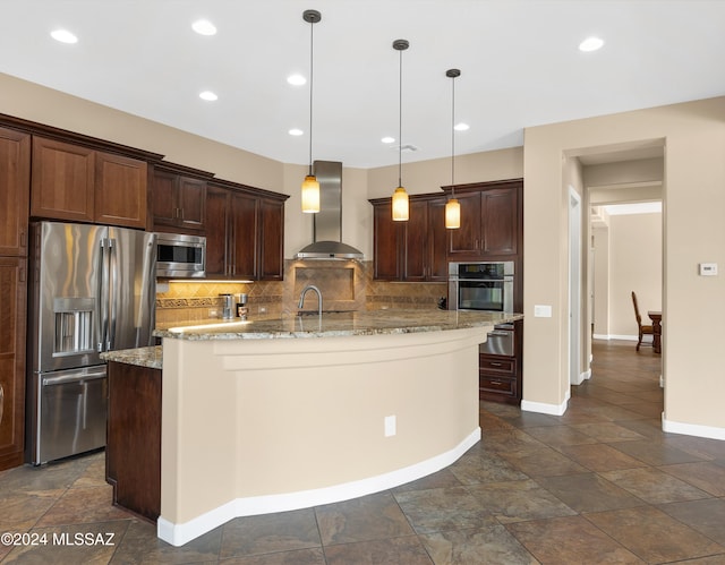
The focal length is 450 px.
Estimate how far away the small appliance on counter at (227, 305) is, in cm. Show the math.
Endpoints: (225, 293), (228, 319)
Physical size ≈ 30.5 cm
Size in pixels = √((228 - 225)² + (319 - 293)²) = 26 px
Depth = focal length × physical size / size in pixels = 450 × 30.5 / 26 = 527.9 cm
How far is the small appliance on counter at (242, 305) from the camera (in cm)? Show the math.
Endpoints: (241, 292), (242, 319)
Physical size ≈ 32.4 cm
Size in pixels = √((242 - 241)² + (319 - 292)²) = 27 px
Depth = focal length × physical size / size in pixels = 450 × 32.4 / 27 = 540.0 cm
